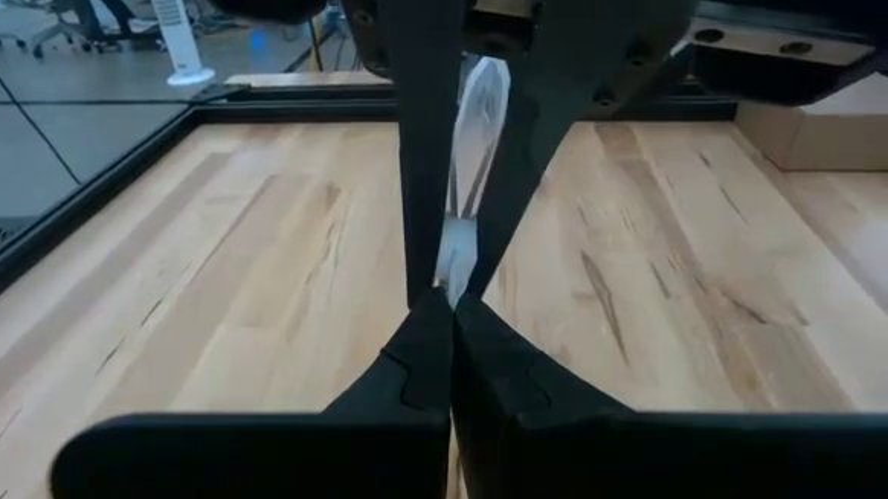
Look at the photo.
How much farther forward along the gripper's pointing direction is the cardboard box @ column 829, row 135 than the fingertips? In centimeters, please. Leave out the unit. 30.0
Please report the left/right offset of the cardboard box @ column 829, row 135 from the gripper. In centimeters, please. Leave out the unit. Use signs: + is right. 33.1
